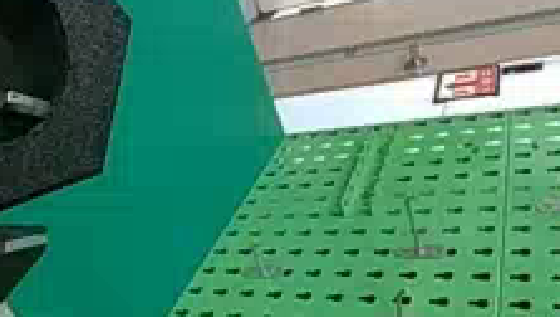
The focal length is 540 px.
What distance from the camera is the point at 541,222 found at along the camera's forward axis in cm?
79.6

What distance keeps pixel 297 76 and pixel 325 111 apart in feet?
1.524

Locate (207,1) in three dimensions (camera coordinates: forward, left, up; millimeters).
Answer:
(1053, 142, 304)

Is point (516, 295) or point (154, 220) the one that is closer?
point (516, 295)

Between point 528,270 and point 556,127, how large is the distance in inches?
14.81

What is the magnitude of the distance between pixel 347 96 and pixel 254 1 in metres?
1.603

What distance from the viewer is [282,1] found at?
298.0 centimetres

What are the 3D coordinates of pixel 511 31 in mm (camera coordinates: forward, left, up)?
(1617, -678, 374)

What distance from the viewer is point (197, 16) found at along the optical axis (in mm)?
1021

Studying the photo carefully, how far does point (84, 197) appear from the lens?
0.743 meters

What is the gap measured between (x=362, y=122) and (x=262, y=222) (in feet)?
1.837

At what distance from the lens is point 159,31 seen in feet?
3.015

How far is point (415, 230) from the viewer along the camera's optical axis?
2.668 ft

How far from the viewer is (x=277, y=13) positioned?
9.793 ft

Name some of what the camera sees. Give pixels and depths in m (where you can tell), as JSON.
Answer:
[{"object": "long brownish-grey band", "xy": [536, 8]}, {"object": "small red-and-white sign", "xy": [465, 84], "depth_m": 1.483}]

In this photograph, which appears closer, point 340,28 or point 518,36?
point 518,36

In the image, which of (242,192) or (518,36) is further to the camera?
(518,36)

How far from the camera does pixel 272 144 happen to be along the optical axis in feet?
4.073
